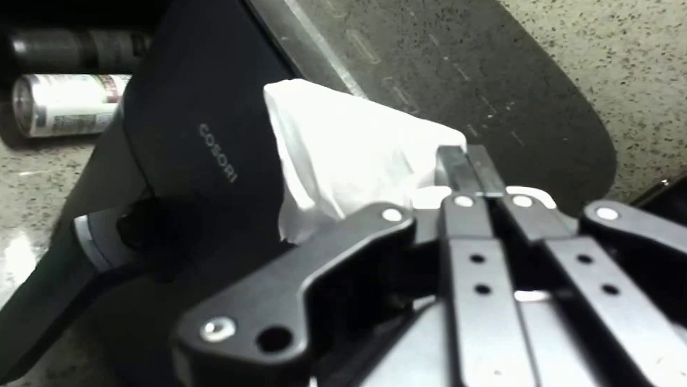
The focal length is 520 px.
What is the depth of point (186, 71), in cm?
27.4
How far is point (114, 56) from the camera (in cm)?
50.0
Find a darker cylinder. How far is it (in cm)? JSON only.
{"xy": [80, 49], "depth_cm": 47.7}
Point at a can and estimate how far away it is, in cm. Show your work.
Pixel: (73, 104)
Endpoints: (71, 74), (71, 136)
Apparent span = 136 - 74 = 62 px
Actual span ≈ 5.3 cm
Depth = focal length * actual span / apparent span = 520 * 5.3 / 62 = 44.5 cm
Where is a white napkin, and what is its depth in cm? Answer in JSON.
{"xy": [355, 146], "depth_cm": 17.0}
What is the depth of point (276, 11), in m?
0.24
